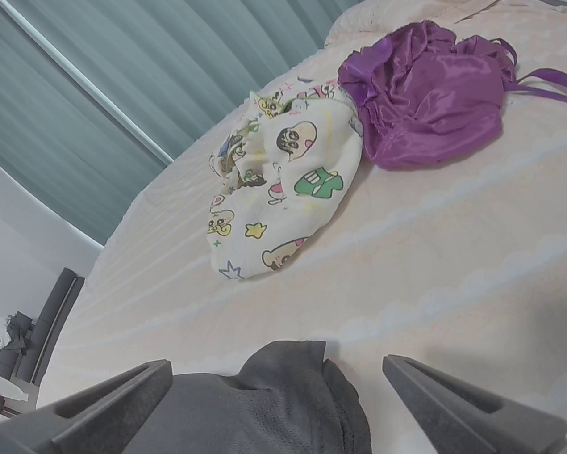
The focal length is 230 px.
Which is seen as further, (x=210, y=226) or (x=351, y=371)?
(x=210, y=226)

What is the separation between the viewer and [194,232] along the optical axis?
0.40 m

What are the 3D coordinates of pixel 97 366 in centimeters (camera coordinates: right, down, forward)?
(-37.8, 27.6, 33.4)

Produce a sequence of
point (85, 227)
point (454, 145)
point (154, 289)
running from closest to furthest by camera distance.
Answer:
1. point (454, 145)
2. point (154, 289)
3. point (85, 227)

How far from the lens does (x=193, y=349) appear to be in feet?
0.71

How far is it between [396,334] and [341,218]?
0.382 feet

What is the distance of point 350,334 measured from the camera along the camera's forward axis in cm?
14.3

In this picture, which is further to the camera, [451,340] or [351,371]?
[351,371]

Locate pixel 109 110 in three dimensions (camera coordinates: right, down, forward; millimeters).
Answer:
(-1214, -853, 1297)

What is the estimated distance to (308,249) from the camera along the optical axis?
21.6 centimetres

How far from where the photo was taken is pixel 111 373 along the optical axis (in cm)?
28.5

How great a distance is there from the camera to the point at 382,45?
248 millimetres

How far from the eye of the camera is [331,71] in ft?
1.77

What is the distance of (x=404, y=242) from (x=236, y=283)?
172 mm

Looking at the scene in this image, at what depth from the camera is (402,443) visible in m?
0.08

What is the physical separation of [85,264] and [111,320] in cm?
233.6

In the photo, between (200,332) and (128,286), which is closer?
(200,332)

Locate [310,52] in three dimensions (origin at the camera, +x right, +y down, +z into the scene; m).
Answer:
(0.168, -1.030, 1.196)

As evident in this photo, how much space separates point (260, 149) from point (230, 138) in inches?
2.38

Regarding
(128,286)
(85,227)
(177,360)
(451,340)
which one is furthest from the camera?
(85,227)

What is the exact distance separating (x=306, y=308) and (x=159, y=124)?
5.670 feet

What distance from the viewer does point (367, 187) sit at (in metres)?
0.22

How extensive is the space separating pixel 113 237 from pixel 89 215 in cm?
132.3
